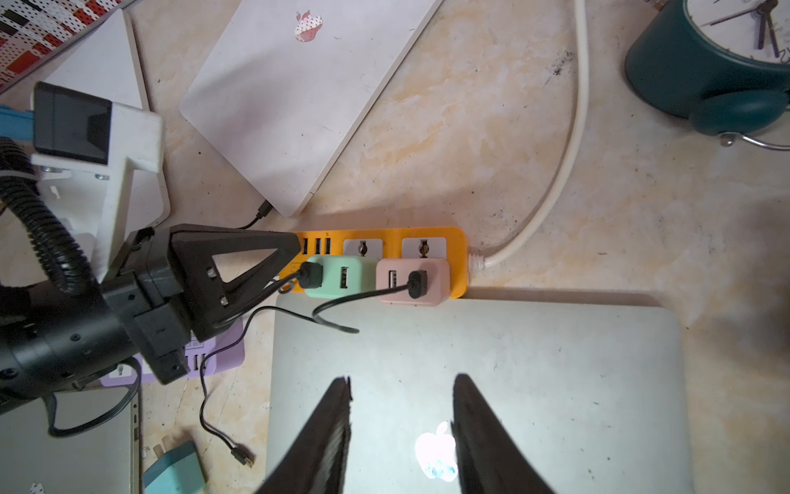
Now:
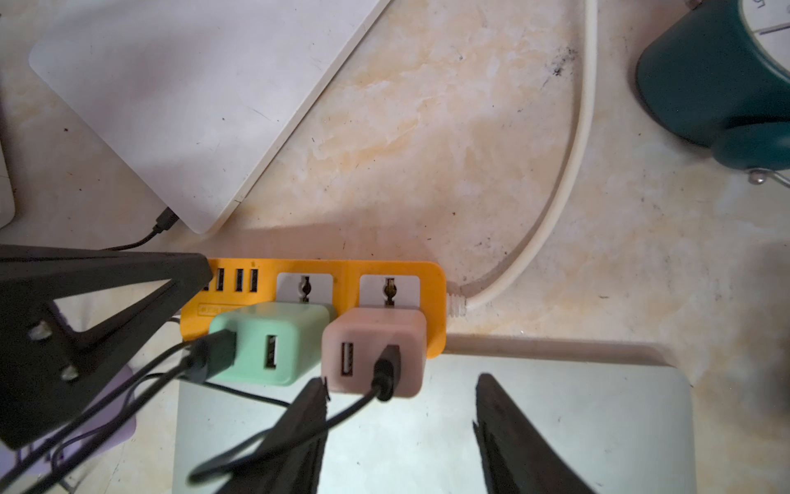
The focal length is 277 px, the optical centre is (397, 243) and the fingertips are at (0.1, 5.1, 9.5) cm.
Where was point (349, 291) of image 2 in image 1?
[394, 249]
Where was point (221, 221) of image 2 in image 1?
[301, 207]
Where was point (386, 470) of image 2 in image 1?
[421, 386]
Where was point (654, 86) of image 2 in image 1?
[640, 74]
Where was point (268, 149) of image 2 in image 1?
[333, 153]
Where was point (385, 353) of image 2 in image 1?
[416, 270]
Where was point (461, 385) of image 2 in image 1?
[477, 323]
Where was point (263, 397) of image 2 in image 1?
[335, 325]
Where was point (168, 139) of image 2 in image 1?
[266, 152]
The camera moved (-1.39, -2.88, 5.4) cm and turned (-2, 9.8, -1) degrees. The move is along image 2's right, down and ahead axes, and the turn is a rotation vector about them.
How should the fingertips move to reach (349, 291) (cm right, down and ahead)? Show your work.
Match in image 1: (394, 249)
Lens distortion: small
Corrected for the turn = (394, 249) rotated by (2, -9.8, 1) degrees = (346, 239)
Shift in y = 239 - 291 = -52 px
Pixels from centre = 239 - 243 = -4 px
Depth = (focal length * move down - pixels from centre * move ahead) / shift = (277 * (-2.88) - (-4) * 5.4) / (-52) = (-797.76 - (-21.6)) / (-52) = -776.16 / (-52) = 14.9 cm
Right of the camera: about -2.5 cm
Down from the camera: about 2.4 cm
Offset = (right, down, depth) - fingertips = (-2.5, 2.4, 14.9) - (0.1, 5.1, 9.5) = (-2.6, -2.7, 5.4) cm
Would the fingertips close on that exact spot? no
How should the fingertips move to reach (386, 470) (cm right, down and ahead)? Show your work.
Match in image 1: (421, 386)
Lens distortion: small
Corrected for the turn = (421, 386) rotated by (2, -9.8, 1) degrees = (371, 374)
Shift in y = 374 - 470 = -96 px
Pixels from centre = 374 - 243 = 131 px
Depth = (focal length * move down - pixels from centre * move ahead) / shift = (277 * (-2.88) - 131 * 5.4) / (-96) = (-797.76 - 707.4) / (-96) = -1505.16 / (-96) = 15.7 cm
Right of the camera: about -0.6 cm
Down from the camera: about 12.1 cm
Offset = (right, down, depth) - fingertips = (-0.6, 12.1, 15.7) - (0.1, 5.1, 9.5) = (-0.7, 7.0, 6.2) cm
Would the fingertips close on that exact spot? no
